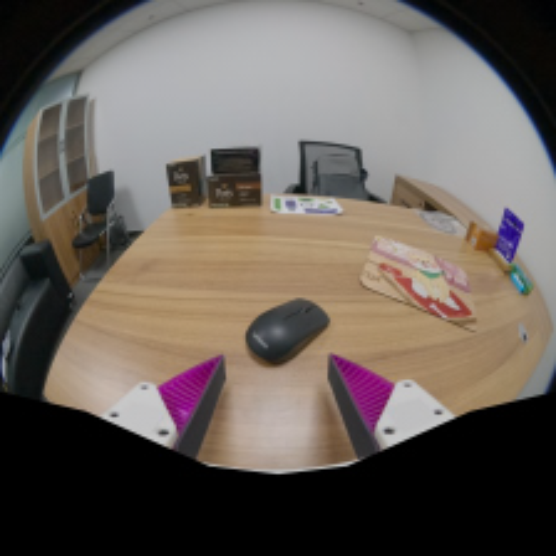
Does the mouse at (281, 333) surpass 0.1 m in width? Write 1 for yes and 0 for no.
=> 0
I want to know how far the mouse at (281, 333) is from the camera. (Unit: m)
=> About 0.229 m.
